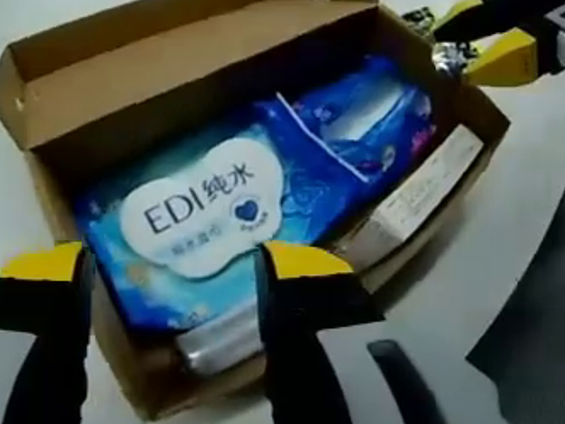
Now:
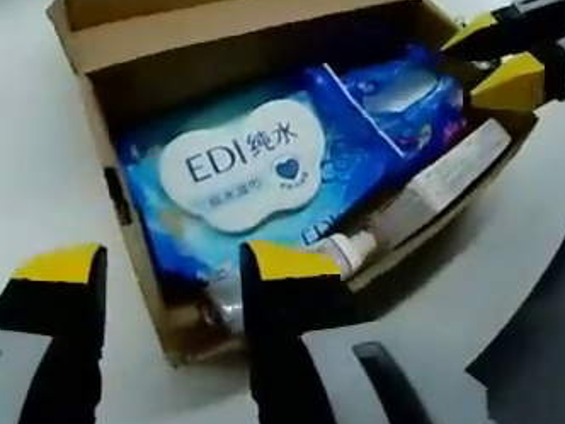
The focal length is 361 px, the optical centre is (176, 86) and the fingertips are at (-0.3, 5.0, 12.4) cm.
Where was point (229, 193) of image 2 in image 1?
[190, 241]
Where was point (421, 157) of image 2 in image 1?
[385, 179]
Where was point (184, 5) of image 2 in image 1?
[135, 38]
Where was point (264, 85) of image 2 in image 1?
[216, 126]
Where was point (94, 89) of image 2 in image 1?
[41, 160]
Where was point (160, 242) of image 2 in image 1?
[127, 296]
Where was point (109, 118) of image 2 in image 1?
[63, 180]
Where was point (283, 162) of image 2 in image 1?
[241, 204]
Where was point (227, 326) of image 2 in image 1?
[199, 373]
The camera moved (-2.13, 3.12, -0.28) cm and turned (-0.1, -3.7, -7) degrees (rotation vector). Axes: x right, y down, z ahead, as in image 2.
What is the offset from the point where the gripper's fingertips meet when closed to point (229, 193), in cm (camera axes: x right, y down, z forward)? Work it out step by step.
In image 1: (190, 241)
Lens distortion: too large to triangulate
Depth by eye ≈ 20.9 cm
Right of the camera ≈ 3.2 cm
Down from the camera ≈ 6.4 cm
Offset = (right, down, depth) − fingertips = (3.2, 6.4, 20.9) − (-0.3, 5.0, 12.4) = (3.5, 1.4, 8.5) cm
Would closing now pinch that exact spot? no
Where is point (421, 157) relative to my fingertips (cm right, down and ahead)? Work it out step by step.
In image 1: (385, 179)
Lens distortion: too large to triangulate
Depth by eye ≈ 20.3 cm
Right of the camera ≈ 16.9 cm
Down from the camera ≈ 4.9 cm
Offset = (right, down, depth) − fingertips = (16.9, 4.9, 20.3) − (-0.3, 5.0, 12.4) = (17.2, -0.1, 7.9) cm
Would closing now pinch that exact spot? no
